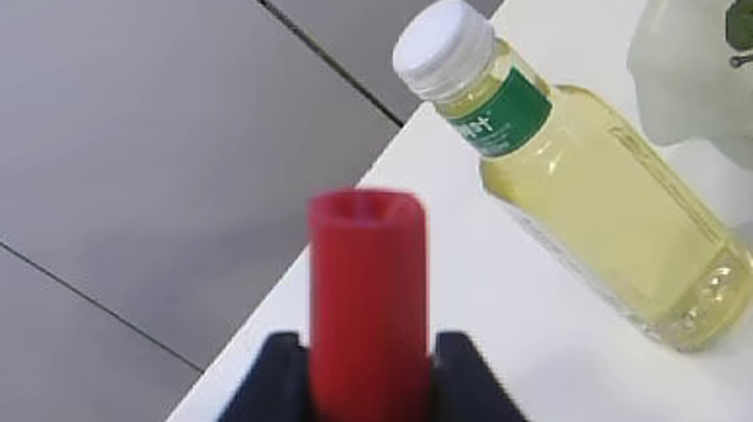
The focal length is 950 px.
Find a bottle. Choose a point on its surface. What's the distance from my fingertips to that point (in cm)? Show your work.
Where the fingertips would meet: pixel (362, 358), depth ~ 12.1 cm
Bottle: pixel (569, 166), depth ~ 40.1 cm
Ahead = object depth - fingertip depth = 40.1 - 12.1 = 28.0 cm
Right of the fingertips ~ 8.4 cm
Down from the fingertips ~ -2.2 cm
Distance = sqrt(ahead**2 + right**2 + down**2) = sqrt(28.0**2 + 8.4**2 + (-2.2)**2) = 29.3 cm
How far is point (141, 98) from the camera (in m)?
1.086
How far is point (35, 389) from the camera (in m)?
1.153
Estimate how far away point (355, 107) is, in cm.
118.4
